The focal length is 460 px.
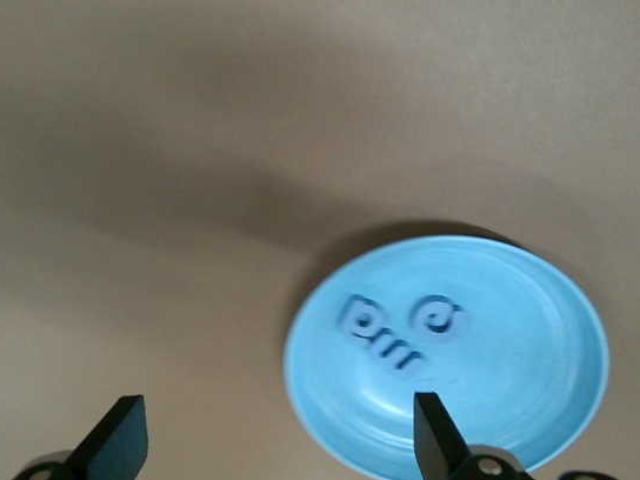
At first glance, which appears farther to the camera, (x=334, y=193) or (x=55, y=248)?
(x=55, y=248)

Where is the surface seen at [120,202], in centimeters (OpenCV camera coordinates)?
(-13.0, -2.4, 29.3)

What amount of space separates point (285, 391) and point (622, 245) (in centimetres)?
24.1

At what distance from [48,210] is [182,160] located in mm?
105

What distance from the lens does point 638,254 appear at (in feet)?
0.891

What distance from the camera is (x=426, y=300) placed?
289mm

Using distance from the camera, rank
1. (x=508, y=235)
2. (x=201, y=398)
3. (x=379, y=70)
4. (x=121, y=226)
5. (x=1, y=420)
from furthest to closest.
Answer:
(x=1, y=420) → (x=201, y=398) → (x=121, y=226) → (x=508, y=235) → (x=379, y=70)

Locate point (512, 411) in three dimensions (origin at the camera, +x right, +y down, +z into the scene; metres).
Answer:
(0.131, 0.117, 0.312)

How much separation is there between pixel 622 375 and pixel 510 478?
0.854ft

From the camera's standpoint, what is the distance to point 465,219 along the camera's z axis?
274mm

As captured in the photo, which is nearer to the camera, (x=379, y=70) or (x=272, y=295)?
(x=379, y=70)

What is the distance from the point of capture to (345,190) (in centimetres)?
27.4

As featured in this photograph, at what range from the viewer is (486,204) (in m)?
0.269

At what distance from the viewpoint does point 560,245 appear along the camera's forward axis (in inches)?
10.79

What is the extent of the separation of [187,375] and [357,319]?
0.142 metres

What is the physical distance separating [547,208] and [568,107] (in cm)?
5.7

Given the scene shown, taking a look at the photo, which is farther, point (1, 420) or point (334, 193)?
point (1, 420)

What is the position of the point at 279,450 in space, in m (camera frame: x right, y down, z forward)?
(-0.032, 0.167, 0.361)

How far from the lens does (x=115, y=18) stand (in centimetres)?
25.0

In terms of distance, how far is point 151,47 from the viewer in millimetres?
255

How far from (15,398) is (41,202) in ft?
0.608

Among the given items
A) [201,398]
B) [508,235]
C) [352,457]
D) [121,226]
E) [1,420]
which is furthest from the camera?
[1,420]

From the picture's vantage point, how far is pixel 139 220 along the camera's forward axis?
0.297 meters
